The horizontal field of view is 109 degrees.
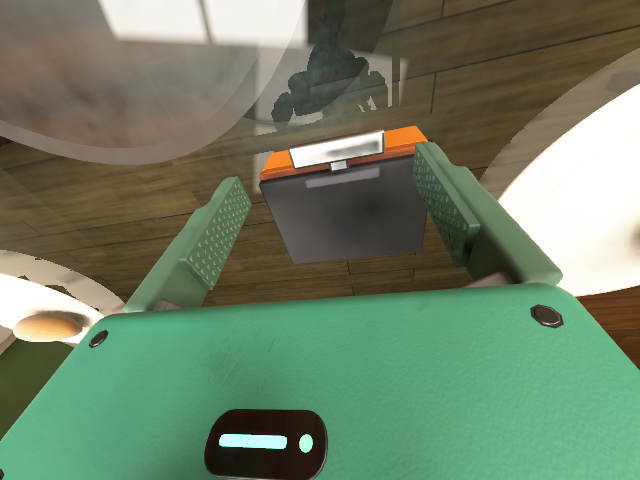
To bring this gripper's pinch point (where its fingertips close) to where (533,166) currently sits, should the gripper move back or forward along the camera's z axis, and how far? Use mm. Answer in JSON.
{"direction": "forward", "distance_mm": 47}

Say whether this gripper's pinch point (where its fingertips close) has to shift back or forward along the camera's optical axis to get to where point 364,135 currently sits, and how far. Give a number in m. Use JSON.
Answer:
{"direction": "back", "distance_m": 0.024}

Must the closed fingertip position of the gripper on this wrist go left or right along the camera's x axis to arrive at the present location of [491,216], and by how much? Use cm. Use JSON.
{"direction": "right", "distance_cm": 5.3}

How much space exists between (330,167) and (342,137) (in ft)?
0.065

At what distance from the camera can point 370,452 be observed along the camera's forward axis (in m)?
0.031

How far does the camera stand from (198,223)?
10.9cm

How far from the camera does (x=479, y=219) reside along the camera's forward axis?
7.4cm

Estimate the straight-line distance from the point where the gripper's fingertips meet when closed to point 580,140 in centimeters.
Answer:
20.1

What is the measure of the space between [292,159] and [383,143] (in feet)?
0.162

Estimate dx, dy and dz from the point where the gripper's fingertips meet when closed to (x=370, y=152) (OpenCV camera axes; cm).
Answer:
(2.5, -0.9, -1.8)

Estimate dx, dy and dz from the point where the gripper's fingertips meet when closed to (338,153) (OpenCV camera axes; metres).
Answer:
(0.008, -0.009, -0.017)

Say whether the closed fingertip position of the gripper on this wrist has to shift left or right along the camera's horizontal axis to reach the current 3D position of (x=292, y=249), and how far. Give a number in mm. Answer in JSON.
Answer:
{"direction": "left", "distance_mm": 27}

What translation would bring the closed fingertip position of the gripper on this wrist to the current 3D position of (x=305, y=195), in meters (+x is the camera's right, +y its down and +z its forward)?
(-0.013, 0.006, 0.027)

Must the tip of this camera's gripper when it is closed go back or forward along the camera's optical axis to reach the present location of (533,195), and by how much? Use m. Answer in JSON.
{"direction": "forward", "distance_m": 0.068}

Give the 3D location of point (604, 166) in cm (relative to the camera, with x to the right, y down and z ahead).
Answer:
(24.6, -6.4, 19.8)

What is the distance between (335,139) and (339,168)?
19 mm

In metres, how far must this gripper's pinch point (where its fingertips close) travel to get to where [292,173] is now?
0.039

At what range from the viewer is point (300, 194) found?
167 mm

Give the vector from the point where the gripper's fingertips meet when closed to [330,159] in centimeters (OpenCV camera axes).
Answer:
(0.3, -0.6, -1.5)

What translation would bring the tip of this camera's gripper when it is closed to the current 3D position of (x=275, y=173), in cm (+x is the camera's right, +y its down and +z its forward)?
(-3.6, -1.1, 3.0)
